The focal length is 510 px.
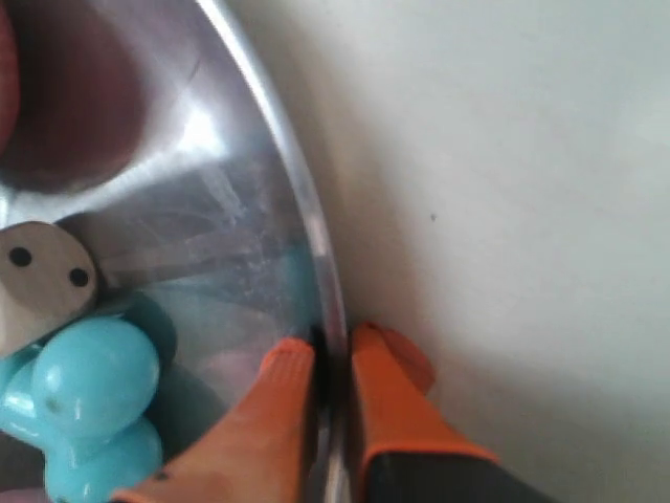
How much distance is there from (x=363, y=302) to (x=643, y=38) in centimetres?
7.1

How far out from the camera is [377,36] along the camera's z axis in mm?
98

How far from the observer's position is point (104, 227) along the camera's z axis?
0.132 meters

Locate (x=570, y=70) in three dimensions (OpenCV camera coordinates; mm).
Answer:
(39, -26, 86)

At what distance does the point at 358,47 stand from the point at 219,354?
3.15 inches

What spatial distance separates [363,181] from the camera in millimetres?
107

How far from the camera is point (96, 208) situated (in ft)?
0.431

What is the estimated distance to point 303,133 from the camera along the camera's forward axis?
0.111 m

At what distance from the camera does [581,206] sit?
9.1 cm

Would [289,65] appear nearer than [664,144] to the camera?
No

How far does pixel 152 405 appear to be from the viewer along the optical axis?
142mm

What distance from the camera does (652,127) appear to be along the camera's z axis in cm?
8.4

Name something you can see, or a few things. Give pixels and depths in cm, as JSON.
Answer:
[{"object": "die", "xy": [42, 277], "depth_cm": 12.6}]

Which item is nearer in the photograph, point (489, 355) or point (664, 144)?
point (664, 144)

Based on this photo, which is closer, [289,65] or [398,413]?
[398,413]

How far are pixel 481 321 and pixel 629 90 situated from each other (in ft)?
0.162

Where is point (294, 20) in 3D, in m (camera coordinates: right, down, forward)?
(-0.008, -0.042, 0.105)

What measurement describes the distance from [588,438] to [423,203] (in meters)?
0.056
